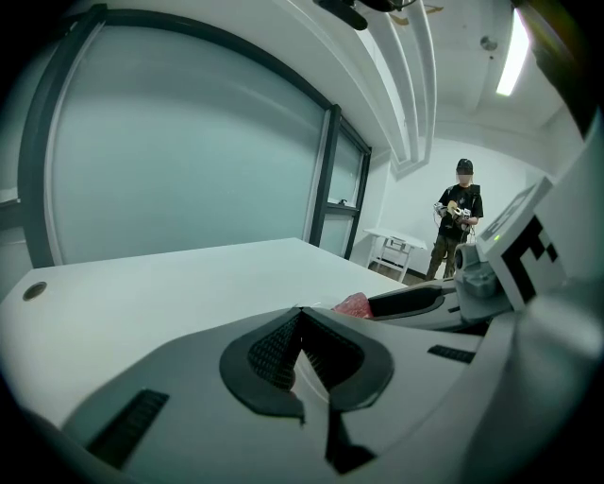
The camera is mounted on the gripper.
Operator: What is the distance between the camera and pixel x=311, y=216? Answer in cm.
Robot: 122.0 centimeters
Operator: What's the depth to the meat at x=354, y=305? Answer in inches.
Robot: 5.4 inches
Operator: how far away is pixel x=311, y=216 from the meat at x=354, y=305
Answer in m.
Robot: 1.122 meters
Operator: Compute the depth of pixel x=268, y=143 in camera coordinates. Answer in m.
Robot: 0.742 meters
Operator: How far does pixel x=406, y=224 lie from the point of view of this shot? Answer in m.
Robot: 2.188 meters
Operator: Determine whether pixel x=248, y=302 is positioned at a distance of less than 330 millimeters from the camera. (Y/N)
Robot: Y
